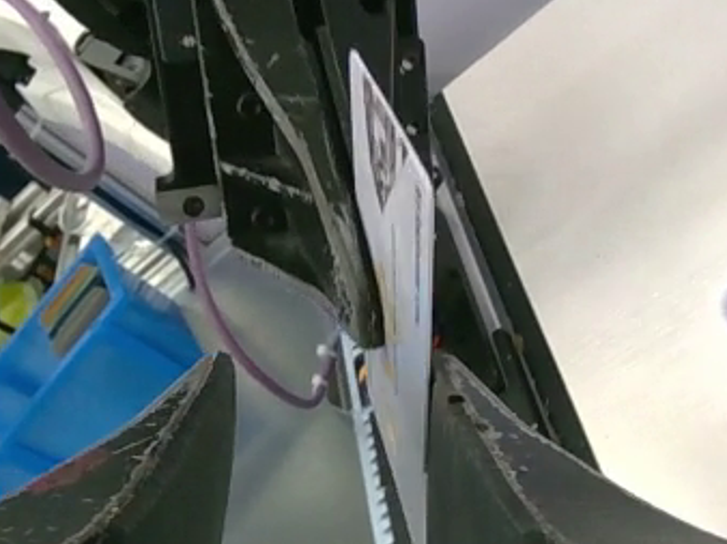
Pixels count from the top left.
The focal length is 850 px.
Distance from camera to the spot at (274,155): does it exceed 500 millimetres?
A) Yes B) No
B)

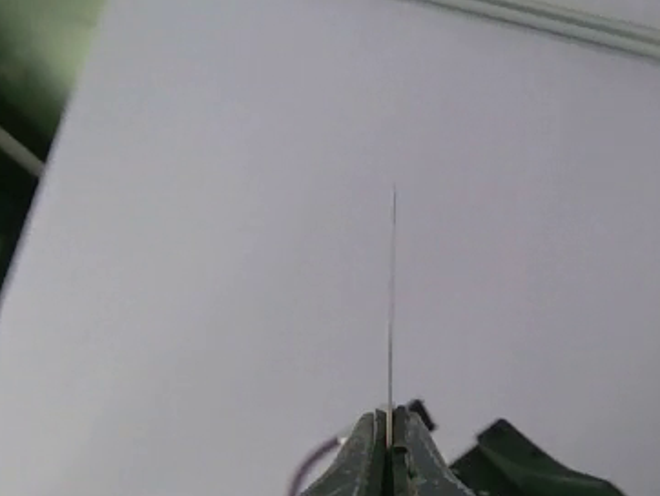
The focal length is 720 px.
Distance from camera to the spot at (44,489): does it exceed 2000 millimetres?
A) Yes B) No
B)

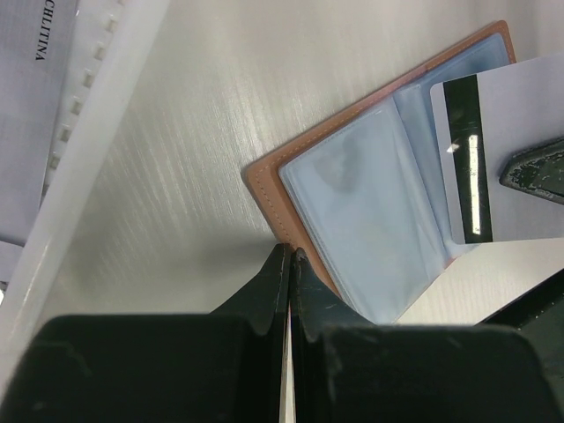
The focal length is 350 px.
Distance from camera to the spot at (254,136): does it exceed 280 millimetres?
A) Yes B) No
B)

